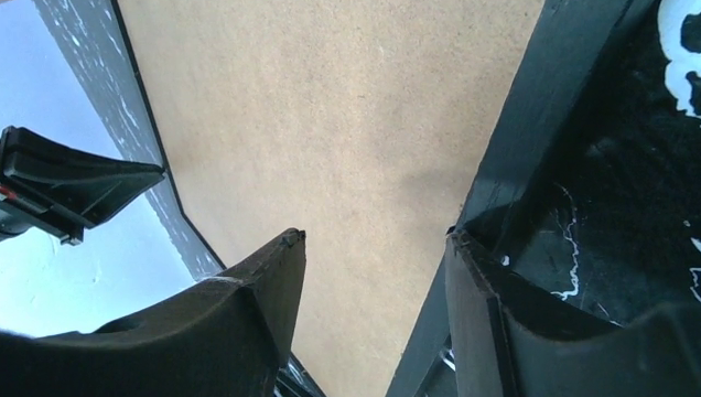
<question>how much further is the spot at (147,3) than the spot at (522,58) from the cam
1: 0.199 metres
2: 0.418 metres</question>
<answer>1</answer>
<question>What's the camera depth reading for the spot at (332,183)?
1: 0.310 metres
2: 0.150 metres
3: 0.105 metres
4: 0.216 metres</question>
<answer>4</answer>
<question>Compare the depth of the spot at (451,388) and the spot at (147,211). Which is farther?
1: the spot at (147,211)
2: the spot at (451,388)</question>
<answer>1</answer>
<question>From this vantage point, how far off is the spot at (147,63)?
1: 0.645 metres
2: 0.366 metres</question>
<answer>2</answer>
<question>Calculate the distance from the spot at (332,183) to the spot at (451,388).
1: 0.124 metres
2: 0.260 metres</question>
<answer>1</answer>
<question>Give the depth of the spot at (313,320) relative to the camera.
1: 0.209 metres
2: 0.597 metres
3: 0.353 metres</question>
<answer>3</answer>
